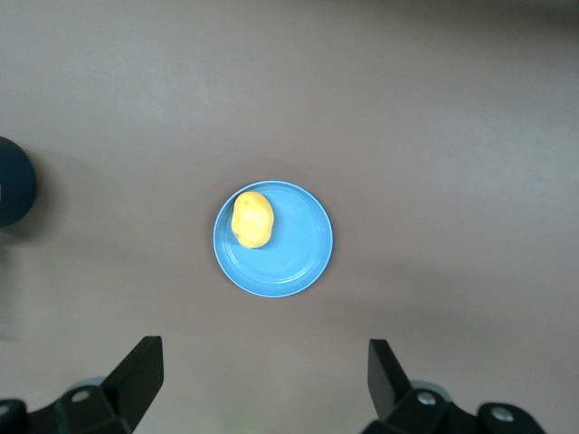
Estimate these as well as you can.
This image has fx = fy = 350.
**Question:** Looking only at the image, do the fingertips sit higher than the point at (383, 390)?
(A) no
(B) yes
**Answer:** B

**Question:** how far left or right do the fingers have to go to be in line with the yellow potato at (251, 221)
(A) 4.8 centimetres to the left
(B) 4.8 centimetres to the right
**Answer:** A

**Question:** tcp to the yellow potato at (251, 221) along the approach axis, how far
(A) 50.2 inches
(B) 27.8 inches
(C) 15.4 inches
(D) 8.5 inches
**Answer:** C

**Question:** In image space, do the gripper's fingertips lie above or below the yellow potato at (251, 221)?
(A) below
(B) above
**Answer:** A

